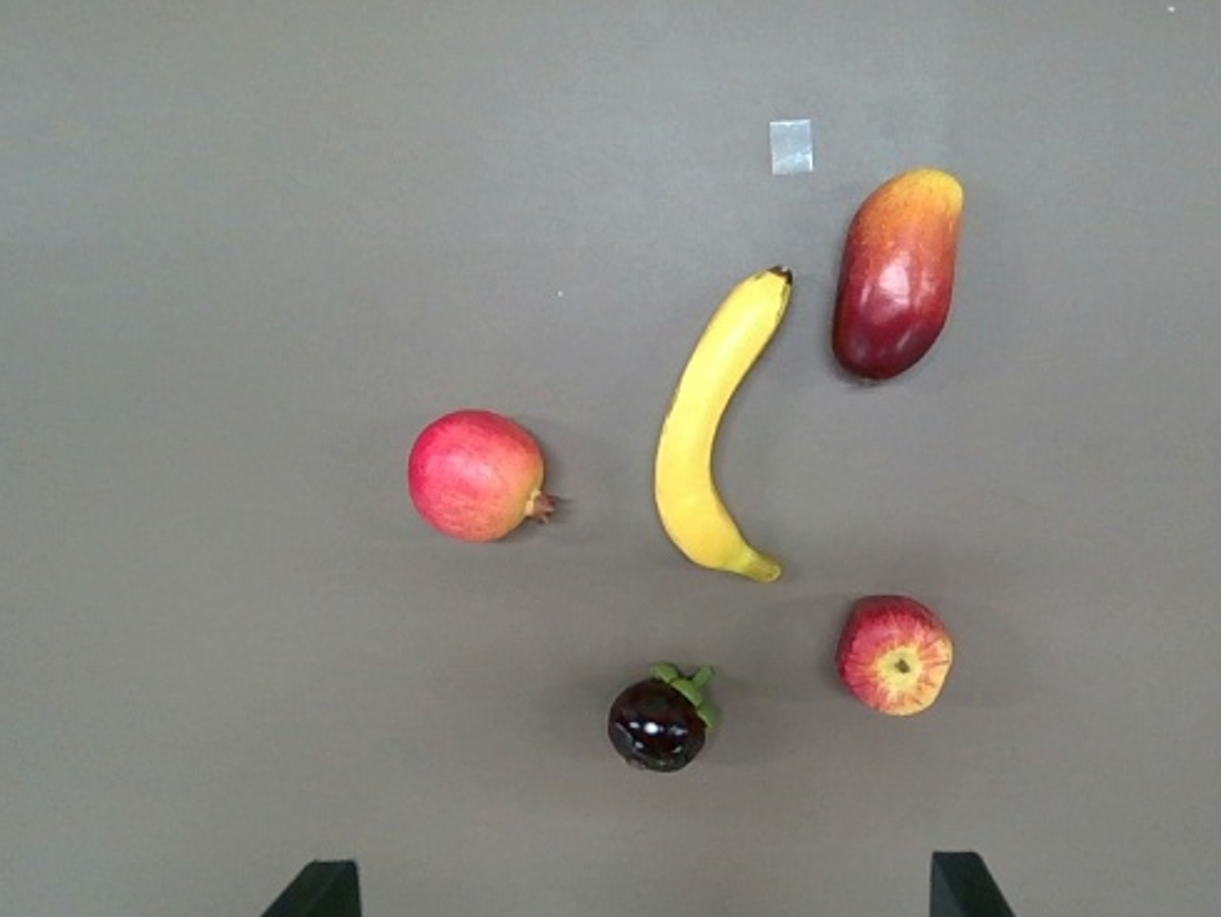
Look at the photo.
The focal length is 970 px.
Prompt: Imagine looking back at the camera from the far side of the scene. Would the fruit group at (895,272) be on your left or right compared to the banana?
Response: left

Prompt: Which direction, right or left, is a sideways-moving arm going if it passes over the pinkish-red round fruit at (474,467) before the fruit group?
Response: right

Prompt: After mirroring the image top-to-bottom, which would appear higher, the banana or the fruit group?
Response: the banana

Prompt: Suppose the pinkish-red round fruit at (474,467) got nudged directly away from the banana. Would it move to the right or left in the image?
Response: left

